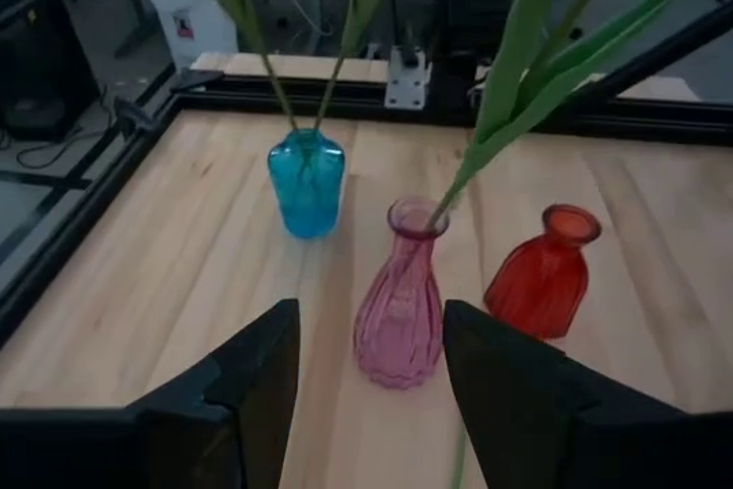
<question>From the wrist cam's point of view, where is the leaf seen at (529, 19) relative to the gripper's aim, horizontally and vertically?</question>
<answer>53 millimetres to the right, then 76 millimetres up</answer>
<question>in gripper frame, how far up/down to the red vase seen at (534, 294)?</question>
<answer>88 millimetres down</answer>
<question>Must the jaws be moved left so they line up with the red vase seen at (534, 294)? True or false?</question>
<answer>false</answer>
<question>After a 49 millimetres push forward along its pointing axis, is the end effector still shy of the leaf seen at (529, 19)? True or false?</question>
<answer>true</answer>
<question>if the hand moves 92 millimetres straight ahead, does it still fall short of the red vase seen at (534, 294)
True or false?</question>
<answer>true</answer>
